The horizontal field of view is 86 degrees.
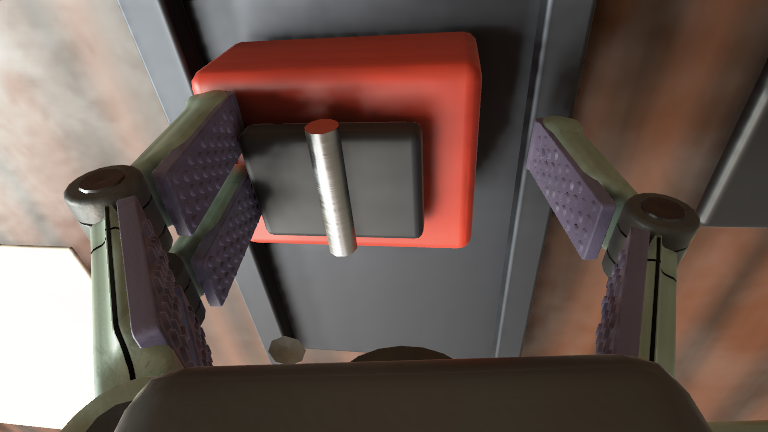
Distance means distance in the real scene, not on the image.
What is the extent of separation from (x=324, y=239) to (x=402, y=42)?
76 mm

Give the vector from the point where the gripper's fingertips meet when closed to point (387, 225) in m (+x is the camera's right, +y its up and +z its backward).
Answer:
(-0.001, -0.020, -0.006)

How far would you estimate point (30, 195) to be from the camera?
0.238 m

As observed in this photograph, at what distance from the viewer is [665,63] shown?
0.501ft

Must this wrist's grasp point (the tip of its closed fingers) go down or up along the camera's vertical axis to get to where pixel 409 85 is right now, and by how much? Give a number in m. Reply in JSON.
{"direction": "up", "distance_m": 0.021}

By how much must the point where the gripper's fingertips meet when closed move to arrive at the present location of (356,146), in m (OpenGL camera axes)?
(-0.010, 0.004, 0.011)

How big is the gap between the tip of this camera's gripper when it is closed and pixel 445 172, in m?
0.018

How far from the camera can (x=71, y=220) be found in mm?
246

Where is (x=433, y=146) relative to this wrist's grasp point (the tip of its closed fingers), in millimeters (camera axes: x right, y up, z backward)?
(13, 5, 2)

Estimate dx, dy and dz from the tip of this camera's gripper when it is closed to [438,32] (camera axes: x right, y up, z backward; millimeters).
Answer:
(18, 49, -18)

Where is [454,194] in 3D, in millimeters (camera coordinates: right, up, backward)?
(24, 7, -140)

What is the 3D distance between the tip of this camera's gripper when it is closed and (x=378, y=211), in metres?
0.016

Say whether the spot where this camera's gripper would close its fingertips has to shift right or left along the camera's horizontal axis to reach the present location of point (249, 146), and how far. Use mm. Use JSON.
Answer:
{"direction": "left", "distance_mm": 43}

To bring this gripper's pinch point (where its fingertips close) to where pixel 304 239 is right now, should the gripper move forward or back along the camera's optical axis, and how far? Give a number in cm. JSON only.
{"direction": "forward", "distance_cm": 3.0}

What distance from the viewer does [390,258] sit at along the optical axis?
0.222m

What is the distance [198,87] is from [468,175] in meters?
0.089

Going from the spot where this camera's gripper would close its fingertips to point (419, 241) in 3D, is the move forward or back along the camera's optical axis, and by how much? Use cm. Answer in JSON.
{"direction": "forward", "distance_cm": 2.3}

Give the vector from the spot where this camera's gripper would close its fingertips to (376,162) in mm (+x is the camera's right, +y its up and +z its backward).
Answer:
(-4, -1, 9)

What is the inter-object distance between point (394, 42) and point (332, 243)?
0.228 ft

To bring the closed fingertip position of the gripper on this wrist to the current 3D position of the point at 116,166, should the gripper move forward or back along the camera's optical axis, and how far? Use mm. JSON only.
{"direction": "back", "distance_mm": 41}
